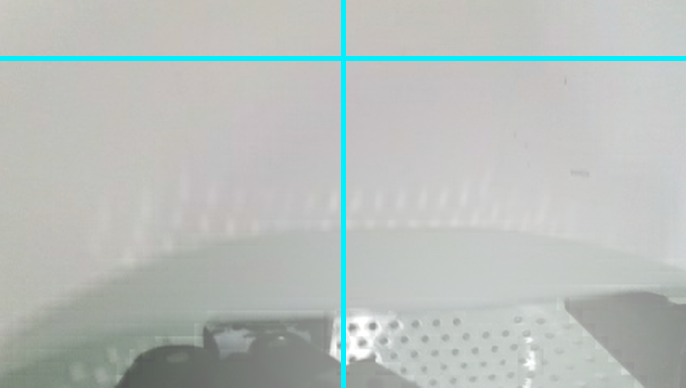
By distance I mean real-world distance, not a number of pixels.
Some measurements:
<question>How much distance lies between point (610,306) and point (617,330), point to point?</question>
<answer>Roughly 0.7 cm</answer>
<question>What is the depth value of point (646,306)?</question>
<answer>Roughly 12.9 cm</answer>
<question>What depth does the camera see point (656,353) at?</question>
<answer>Roughly 12.3 cm</answer>
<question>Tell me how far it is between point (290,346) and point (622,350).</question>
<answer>Roughly 9.6 cm</answer>
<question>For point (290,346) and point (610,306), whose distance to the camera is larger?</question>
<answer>Point (610,306)</answer>
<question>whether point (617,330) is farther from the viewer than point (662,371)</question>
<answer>Yes</answer>
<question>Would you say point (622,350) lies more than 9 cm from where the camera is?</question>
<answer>Yes</answer>
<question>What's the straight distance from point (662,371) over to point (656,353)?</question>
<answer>Roughly 0.4 cm</answer>
